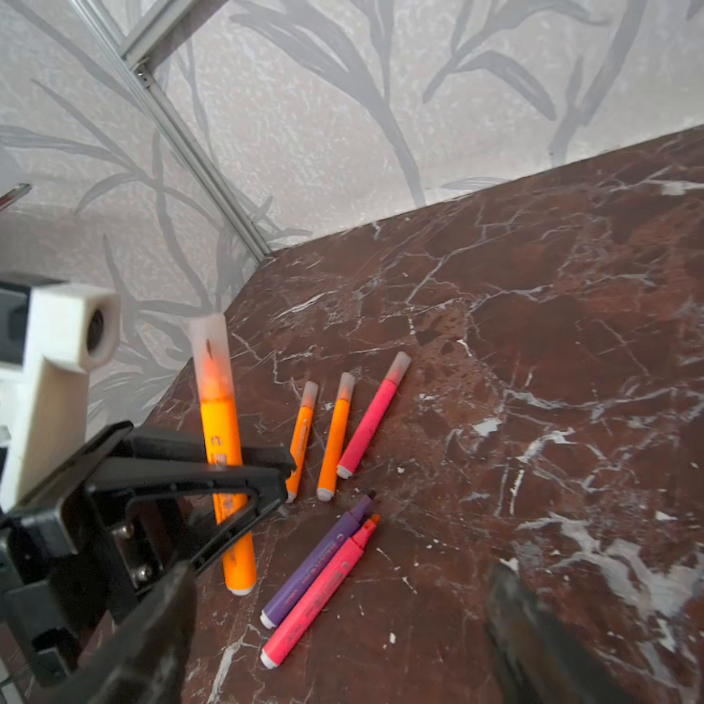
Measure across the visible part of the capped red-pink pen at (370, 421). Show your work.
Actual size ~ 13.4 cm
Edge pixels: (341, 478), (405, 353)
Size in the image = sqrt((405 - 341)**2 + (478 - 353)**2) = 140 px
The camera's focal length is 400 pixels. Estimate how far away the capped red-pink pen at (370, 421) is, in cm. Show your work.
Depth = focal length * actual size / size in the image = 400 * 13.4 / 140 = 38.3 cm
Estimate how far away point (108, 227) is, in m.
0.674
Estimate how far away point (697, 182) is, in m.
0.369
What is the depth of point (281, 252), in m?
0.816
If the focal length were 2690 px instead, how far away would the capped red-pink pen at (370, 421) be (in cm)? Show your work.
Depth = focal length * actual size / size in the image = 2690 * 13.4 / 140 = 257.5 cm
